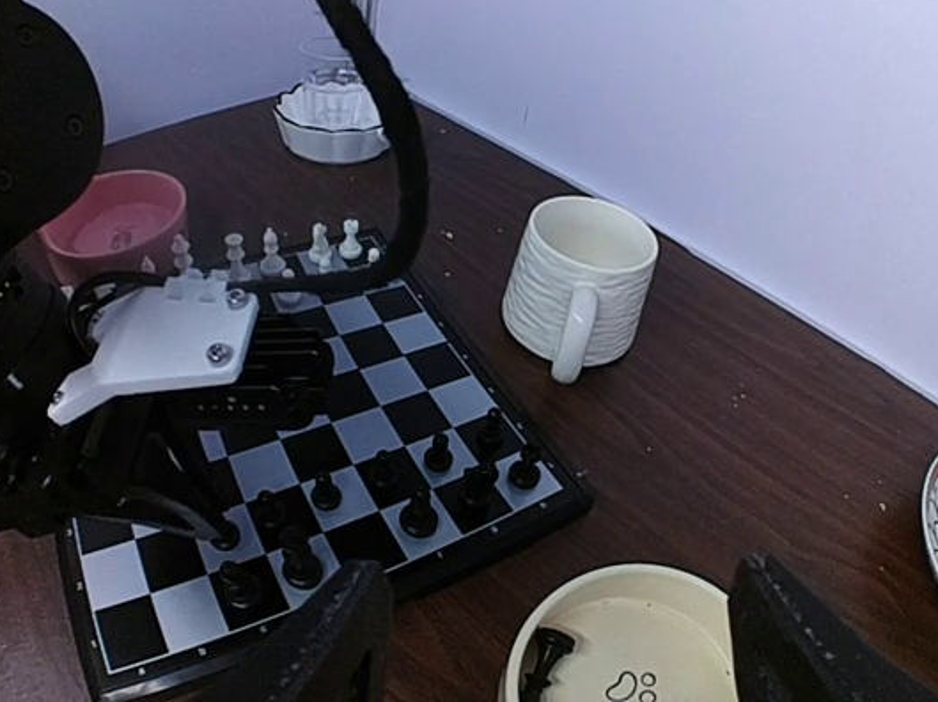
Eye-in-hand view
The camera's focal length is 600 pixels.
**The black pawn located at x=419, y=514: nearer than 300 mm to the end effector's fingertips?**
yes

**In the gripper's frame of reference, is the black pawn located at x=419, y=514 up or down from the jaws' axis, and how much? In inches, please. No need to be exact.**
5 in down

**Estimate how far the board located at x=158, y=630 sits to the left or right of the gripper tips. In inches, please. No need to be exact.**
7 in to the left

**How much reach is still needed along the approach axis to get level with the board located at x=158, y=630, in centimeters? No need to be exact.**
approx. 5 cm

